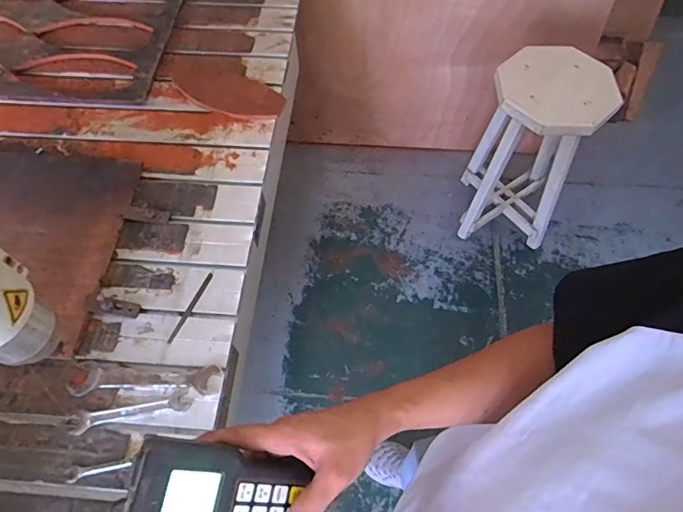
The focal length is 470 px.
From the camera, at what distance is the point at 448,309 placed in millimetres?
1651

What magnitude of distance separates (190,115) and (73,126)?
0.274 meters

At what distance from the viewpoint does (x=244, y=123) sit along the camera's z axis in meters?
1.091

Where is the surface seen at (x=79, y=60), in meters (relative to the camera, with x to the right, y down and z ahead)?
(-0.665, -0.496, 1.200)

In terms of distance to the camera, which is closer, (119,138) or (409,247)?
(119,138)

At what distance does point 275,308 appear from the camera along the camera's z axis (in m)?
1.643

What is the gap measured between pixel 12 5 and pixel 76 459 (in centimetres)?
121.9

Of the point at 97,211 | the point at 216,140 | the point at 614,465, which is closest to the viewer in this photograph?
the point at 614,465

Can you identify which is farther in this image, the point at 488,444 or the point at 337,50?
the point at 337,50

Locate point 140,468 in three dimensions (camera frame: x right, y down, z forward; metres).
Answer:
(-0.143, 0.151, 0.336)

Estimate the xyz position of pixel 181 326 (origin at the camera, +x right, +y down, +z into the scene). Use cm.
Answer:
(-29.0, 12.8, 85.6)

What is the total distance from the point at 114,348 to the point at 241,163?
453mm

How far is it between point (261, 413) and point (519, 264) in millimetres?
1047

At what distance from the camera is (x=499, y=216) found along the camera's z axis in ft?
5.754

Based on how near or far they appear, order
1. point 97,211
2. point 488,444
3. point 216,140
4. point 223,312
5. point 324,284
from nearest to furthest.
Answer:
point 488,444 → point 223,312 → point 97,211 → point 216,140 → point 324,284

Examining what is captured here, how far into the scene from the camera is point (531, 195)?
1827mm

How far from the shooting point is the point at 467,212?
1.795m

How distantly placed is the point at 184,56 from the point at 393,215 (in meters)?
0.953

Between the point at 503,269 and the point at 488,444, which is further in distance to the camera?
the point at 503,269

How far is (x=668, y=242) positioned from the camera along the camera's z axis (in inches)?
70.87

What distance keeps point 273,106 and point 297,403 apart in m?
0.930

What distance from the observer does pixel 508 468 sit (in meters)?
0.351

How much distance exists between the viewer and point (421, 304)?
166.9 centimetres
